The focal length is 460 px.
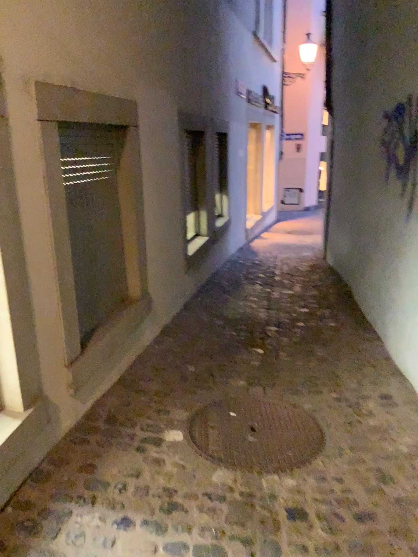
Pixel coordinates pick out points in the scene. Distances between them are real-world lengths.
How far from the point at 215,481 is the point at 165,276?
2048 millimetres

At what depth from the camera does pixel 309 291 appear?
197 inches

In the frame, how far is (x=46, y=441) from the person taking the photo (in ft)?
6.70

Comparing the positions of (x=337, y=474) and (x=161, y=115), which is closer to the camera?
(x=337, y=474)

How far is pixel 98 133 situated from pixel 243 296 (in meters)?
2.60

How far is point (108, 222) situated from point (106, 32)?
1.07 m

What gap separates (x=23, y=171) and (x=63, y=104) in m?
0.48

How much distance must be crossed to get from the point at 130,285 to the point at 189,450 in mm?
1360

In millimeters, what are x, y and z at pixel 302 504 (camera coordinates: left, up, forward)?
(-377, -926, 1846)

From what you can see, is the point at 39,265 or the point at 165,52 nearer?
the point at 39,265

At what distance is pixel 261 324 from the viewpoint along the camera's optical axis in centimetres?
402

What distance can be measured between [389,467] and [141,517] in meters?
1.10

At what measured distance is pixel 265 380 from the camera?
296cm

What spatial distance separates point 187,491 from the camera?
1917mm

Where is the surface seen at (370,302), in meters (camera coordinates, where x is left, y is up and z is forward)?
(-1.37, -0.25, 3.93)

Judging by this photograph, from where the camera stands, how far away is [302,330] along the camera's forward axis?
3.83 m

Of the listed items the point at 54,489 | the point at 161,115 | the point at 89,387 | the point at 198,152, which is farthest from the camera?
the point at 198,152

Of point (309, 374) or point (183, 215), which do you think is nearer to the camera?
point (309, 374)

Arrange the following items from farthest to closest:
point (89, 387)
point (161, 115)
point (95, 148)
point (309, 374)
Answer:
point (161, 115) > point (309, 374) > point (95, 148) > point (89, 387)

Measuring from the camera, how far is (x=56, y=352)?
216 centimetres

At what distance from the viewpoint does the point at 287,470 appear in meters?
2.08

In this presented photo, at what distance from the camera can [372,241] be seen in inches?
157

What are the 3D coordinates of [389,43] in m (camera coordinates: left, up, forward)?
(-1.40, 1.76, 3.56)
